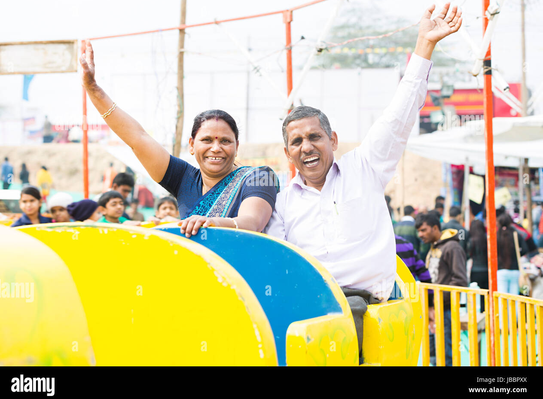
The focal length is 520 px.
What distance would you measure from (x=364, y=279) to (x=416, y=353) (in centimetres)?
50

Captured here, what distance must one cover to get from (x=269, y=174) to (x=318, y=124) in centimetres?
29

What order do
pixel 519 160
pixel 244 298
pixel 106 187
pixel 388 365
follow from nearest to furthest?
pixel 244 298
pixel 388 365
pixel 519 160
pixel 106 187

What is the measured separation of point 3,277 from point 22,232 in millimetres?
199

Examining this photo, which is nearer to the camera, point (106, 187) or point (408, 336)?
point (408, 336)

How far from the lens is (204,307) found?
1493 mm

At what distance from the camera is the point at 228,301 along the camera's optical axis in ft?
4.74

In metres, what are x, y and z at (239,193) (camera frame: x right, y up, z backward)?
(-0.13, 0.03, -2.11)

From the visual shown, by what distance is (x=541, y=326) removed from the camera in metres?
3.11

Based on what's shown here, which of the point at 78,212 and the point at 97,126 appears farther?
the point at 97,126

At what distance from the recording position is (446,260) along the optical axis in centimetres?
484

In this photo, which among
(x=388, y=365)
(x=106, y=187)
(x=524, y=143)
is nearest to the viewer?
(x=388, y=365)

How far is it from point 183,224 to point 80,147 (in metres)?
24.2

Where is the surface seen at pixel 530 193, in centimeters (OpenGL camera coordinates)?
(476, 11, -962)

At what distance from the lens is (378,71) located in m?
18.0

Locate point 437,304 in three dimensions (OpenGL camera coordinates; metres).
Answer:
(1.17, -0.74, -3.70)

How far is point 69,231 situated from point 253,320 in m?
0.70

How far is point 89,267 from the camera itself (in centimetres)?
166

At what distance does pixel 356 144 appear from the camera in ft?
64.0

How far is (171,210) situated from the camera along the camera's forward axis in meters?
4.72

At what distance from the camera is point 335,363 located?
158 cm

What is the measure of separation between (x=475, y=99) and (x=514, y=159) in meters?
11.8

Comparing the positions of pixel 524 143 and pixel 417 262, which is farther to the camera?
pixel 524 143
